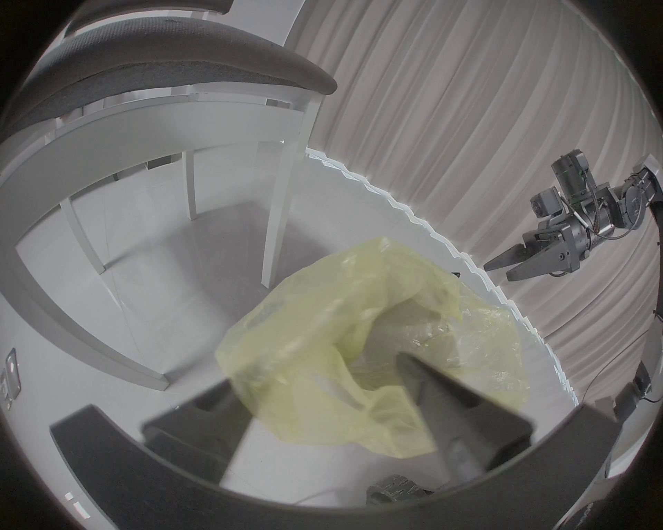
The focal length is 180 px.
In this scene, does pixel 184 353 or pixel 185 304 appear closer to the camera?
pixel 184 353

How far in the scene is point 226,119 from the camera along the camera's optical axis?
107mm

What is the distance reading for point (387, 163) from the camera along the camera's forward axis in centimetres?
116.1

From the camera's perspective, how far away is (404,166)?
1144mm

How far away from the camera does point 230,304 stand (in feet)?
1.255

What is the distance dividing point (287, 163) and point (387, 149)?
3.921 ft

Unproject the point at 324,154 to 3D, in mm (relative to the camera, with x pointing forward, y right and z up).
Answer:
(1415, -66, 977)

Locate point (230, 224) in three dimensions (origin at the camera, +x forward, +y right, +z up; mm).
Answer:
(547, -341, 139)

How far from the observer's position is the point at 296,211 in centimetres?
73.1

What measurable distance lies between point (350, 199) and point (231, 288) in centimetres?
83.8

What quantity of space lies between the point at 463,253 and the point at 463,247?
0.150 ft

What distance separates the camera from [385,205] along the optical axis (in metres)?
1.174

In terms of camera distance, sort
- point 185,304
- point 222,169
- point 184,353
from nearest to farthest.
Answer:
point 184,353
point 185,304
point 222,169

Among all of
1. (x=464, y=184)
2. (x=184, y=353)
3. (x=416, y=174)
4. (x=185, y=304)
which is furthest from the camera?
(x=416, y=174)

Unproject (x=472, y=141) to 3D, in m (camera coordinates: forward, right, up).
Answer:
(0.776, 0.869, 0.768)

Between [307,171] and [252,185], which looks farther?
[307,171]

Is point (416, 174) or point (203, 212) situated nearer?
point (203, 212)

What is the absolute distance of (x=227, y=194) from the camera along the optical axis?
64.9cm

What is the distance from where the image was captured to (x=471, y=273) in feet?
3.411

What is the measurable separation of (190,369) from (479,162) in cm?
157.9

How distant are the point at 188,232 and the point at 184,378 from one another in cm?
42.3

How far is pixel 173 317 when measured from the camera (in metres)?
0.305

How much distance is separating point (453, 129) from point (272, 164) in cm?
119.9
